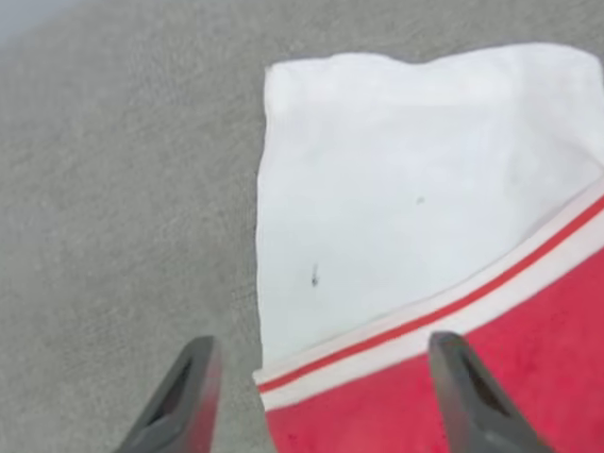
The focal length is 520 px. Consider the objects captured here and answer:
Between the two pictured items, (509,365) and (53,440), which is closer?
(509,365)

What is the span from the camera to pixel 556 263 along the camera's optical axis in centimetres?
17.8

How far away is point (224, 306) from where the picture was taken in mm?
210

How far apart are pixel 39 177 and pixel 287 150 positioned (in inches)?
4.80

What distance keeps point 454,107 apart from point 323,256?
0.075 meters

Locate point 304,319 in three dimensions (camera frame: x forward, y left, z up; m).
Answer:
(0.200, -0.001, -0.036)

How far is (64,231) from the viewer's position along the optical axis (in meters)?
0.240

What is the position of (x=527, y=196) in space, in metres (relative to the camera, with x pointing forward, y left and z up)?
(0.188, -0.082, 0.011)

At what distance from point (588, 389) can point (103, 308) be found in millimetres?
194

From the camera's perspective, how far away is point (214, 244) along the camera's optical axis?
21.9 centimetres

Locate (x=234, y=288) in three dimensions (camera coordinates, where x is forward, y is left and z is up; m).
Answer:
(0.211, 0.027, -0.026)

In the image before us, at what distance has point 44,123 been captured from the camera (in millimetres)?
263

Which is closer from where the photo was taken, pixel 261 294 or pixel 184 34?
pixel 261 294

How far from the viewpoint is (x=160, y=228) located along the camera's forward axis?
227mm

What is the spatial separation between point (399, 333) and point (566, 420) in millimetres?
66

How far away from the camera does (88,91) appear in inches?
10.28

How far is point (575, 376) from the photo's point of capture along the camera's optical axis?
0.560ft

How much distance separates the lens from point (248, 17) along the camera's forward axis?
25.0cm

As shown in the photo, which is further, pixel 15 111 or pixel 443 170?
pixel 15 111

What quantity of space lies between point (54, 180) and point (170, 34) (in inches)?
3.39

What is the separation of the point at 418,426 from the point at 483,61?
139mm

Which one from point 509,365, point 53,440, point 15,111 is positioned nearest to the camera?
point 509,365

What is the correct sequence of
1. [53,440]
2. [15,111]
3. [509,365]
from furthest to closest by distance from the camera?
1. [15,111]
2. [53,440]
3. [509,365]
